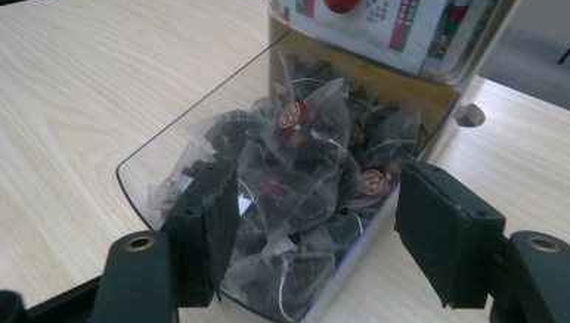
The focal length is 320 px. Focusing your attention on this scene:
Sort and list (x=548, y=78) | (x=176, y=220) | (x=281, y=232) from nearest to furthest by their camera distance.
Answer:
(x=176, y=220) → (x=281, y=232) → (x=548, y=78)

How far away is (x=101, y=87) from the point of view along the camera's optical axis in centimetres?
31.3

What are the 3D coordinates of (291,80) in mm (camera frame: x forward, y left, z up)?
(211, -4, 53)

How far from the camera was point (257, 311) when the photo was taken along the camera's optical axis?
0.143m

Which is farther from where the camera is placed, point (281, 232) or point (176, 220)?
point (281, 232)

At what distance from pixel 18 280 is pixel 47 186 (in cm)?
7.0

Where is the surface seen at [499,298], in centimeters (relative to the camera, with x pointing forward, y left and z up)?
(6.6, -4.5, -2.9)

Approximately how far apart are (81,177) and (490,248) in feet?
0.849

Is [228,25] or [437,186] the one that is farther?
[228,25]

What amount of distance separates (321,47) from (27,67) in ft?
1.043

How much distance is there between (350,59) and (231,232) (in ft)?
0.495

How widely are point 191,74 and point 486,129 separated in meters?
0.295

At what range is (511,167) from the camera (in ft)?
0.872

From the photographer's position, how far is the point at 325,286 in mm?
128

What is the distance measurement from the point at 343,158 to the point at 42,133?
10.03 inches

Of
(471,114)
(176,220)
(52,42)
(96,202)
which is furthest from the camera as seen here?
(52,42)

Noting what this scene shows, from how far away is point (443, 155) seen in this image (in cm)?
27.1

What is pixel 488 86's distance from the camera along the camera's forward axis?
34.1 cm

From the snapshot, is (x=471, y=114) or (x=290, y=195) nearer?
(x=290, y=195)

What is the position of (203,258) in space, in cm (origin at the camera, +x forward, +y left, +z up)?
(7.1, 1.8, -2.1)

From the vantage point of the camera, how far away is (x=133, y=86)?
31.7 cm

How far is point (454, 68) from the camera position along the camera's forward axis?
151 millimetres

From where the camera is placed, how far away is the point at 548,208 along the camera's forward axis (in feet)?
0.782
